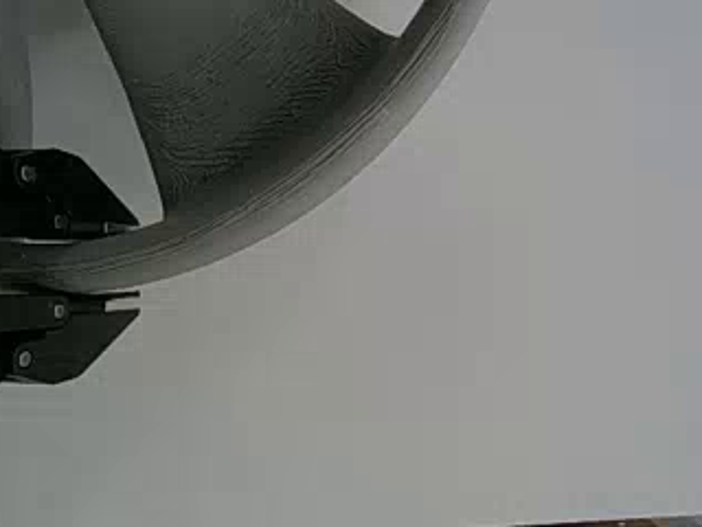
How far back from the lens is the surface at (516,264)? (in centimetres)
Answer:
24.2 cm
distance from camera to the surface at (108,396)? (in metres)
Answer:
0.237 m
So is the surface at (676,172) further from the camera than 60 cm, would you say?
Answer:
No
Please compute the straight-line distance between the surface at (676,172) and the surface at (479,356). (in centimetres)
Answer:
13.5 cm
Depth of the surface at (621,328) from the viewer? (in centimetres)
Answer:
24.9 cm
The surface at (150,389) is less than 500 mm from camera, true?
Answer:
Yes
